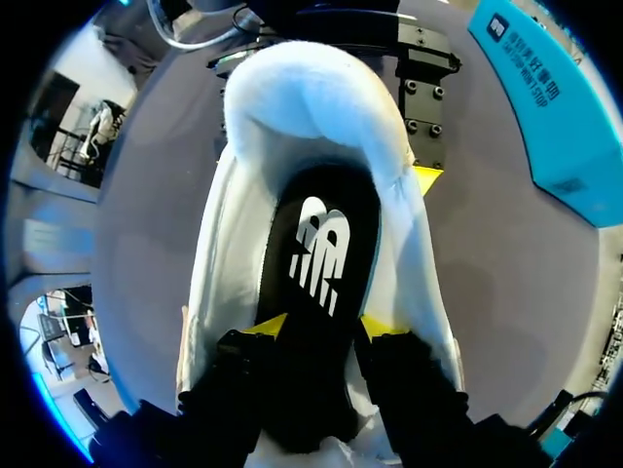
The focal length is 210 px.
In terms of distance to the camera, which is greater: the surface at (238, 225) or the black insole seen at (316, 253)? the black insole seen at (316, 253)
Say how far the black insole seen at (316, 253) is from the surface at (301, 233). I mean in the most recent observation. approximately 1.4 cm
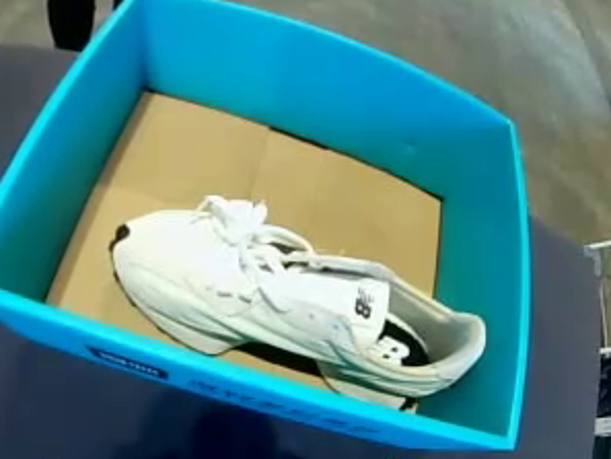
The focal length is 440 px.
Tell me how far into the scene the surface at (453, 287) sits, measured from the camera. approximately 40.6 cm
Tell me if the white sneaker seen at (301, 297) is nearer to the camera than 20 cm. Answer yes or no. no
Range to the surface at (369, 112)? approximately 41.8 cm
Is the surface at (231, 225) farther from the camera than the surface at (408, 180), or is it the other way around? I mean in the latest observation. the surface at (408, 180)
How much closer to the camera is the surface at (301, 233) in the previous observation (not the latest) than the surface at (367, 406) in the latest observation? 11.7 cm
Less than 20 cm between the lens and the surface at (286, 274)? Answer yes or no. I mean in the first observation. yes
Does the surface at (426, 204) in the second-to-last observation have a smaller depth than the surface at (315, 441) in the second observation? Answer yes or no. yes
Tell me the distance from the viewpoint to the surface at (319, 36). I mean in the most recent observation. approximately 35.8 cm
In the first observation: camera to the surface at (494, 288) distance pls approximately 13.0 cm
